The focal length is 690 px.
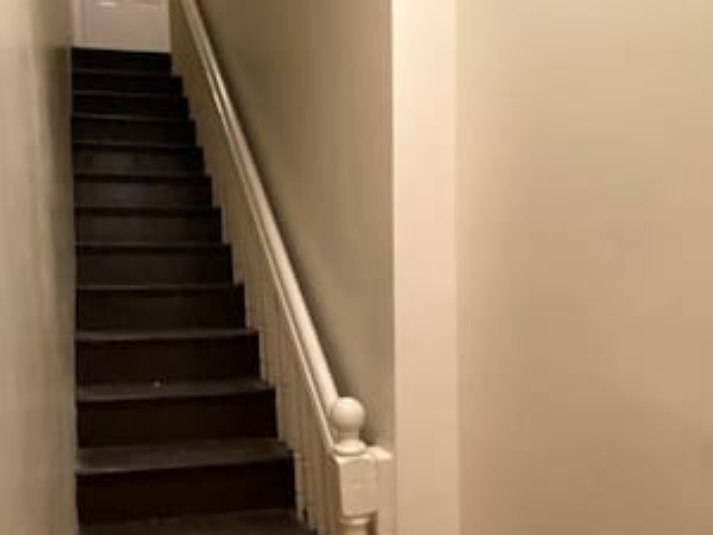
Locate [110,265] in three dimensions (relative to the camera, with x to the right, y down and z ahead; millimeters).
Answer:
(-997, -11, 2668)

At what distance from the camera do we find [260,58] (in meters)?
2.56

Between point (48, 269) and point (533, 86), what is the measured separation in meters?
1.03

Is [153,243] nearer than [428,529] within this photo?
No

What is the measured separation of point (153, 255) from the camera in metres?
2.74

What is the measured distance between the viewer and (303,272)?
2091 mm

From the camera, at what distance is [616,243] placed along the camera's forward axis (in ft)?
3.82

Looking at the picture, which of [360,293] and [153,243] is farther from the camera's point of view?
[153,243]

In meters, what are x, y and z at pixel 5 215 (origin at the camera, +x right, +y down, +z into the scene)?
(-0.46, -0.07, 0.84)

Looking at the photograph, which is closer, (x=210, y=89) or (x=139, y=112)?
(x=210, y=89)

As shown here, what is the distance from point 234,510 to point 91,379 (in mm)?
702

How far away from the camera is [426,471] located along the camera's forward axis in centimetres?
153

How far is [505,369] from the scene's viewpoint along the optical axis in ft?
4.65

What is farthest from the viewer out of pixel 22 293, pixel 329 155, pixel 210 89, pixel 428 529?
pixel 210 89

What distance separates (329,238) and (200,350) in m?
0.78

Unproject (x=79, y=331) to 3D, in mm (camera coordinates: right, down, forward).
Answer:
(-1005, 230, 2355)

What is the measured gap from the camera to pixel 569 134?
127cm

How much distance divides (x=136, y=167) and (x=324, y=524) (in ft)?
6.90

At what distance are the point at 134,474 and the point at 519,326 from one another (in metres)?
1.16

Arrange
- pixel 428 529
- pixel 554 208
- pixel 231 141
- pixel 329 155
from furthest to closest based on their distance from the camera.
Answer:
pixel 231 141, pixel 329 155, pixel 428 529, pixel 554 208

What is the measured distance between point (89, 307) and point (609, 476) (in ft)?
6.21

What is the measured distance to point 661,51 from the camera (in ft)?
3.57

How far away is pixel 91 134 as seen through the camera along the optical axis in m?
3.37
